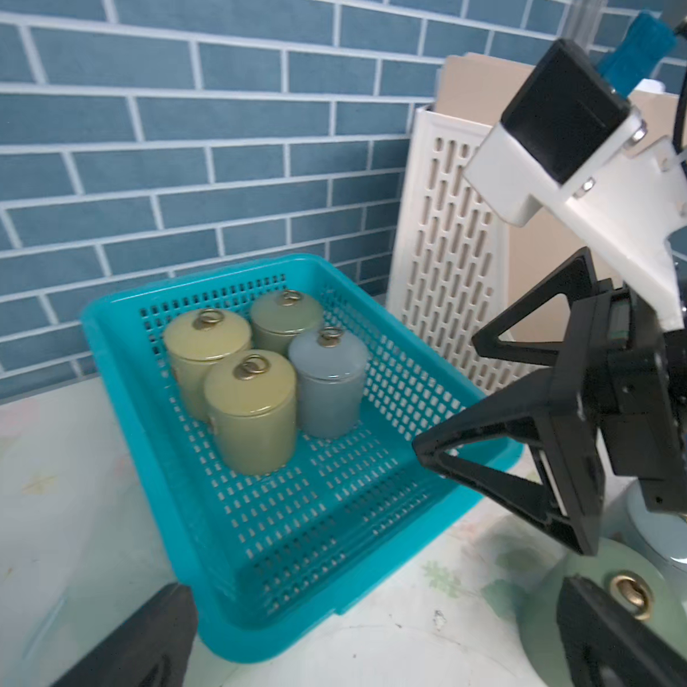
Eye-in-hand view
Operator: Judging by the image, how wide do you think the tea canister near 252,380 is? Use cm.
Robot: 7.2 cm
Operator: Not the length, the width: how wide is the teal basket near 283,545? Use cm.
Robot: 25.6 cm
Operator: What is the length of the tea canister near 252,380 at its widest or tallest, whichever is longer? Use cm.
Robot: 11.1 cm
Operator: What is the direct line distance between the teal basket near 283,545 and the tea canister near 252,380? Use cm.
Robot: 13.6 cm
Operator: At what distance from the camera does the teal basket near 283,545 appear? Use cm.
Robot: 33.4 cm
